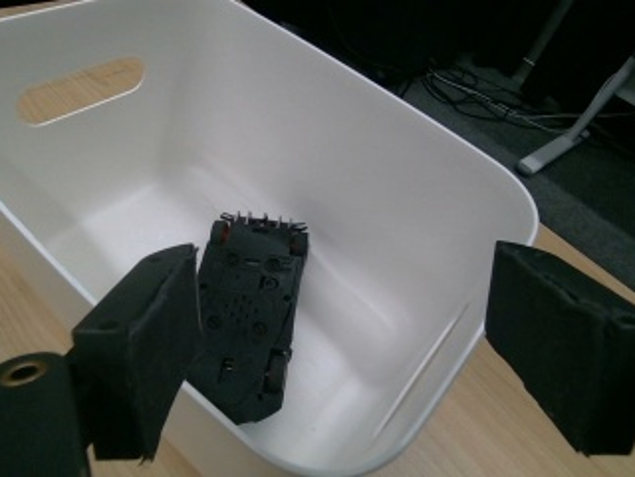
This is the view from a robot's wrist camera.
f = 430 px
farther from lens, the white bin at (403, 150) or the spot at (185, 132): spot at (185, 132)
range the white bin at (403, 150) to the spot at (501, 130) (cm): 183.7
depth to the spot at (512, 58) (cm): 215.4
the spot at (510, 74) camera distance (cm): 220.1
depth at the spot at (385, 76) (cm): 184.1
